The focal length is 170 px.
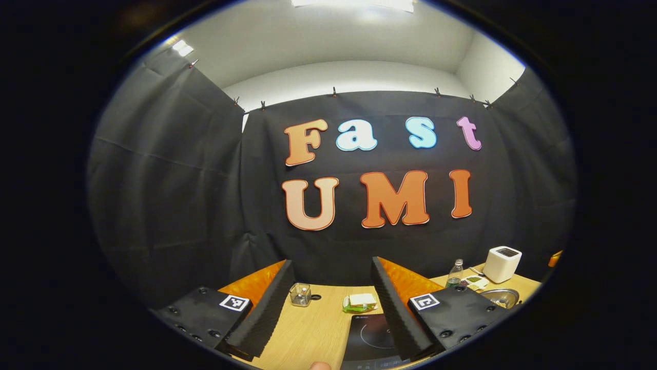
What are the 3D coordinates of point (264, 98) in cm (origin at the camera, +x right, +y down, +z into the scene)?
(-57.8, -90.8, 118.9)

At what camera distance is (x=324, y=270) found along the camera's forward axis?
0.786 metres

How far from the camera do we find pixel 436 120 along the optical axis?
30.30 inches

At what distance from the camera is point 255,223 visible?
850mm

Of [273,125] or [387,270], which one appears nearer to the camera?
[387,270]

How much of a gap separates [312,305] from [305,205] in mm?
561

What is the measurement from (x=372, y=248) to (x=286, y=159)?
28.45 inches

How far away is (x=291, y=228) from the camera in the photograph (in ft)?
2.797

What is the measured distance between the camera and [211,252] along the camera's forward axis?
0.532 meters

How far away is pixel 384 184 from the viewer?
775 millimetres

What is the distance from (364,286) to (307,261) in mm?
356

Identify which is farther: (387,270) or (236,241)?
(236,241)

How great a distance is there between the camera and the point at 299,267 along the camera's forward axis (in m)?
0.820

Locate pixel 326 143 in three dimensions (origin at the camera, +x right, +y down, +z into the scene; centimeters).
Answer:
(-1.3, -28.2, 87.5)

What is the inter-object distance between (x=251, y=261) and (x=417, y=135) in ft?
4.013

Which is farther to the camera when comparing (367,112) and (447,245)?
(367,112)

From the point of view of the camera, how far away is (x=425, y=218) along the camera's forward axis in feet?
2.363

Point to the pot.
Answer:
(500,297)

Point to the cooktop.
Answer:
[372,334]
